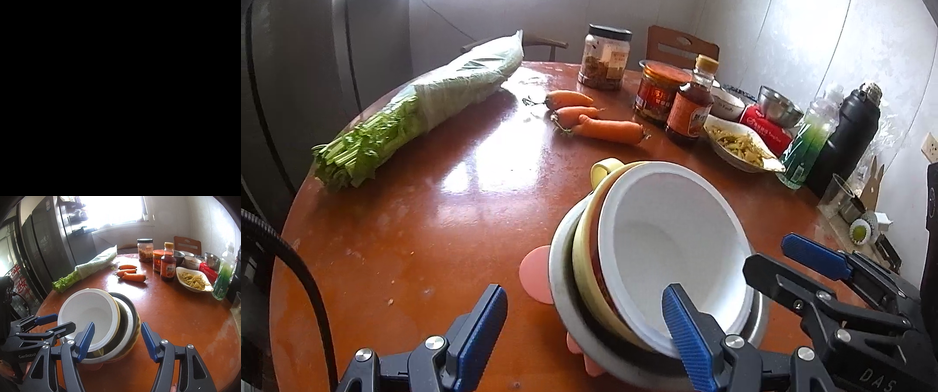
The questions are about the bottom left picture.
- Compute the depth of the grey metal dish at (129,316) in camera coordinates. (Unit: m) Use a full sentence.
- From the look of it, the grey metal dish at (129,316) is 0.148 m from the camera.
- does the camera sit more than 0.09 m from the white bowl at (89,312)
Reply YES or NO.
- YES
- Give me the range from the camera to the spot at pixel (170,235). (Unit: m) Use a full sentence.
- Relative to the camera, the spot at pixel (170,235) sits at a depth of 0.994 m.
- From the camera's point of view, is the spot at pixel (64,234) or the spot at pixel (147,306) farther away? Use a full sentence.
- Depth comparison of the spot at pixel (147,306) and the spot at pixel (64,234): the farther is the spot at pixel (64,234).
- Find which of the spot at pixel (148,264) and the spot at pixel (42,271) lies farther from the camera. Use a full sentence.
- Out of the spot at pixel (148,264) and the spot at pixel (42,271), the one further from the camera is the spot at pixel (42,271).
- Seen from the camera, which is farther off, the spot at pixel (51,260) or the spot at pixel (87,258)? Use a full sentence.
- Of the spot at pixel (51,260) and the spot at pixel (87,258), the more remote from the camera is the spot at pixel (87,258).
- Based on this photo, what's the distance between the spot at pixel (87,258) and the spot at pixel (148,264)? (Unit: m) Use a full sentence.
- Measured in 3D, the distance from the spot at pixel (87,258) to the spot at pixel (148,264) is 0.918 m.
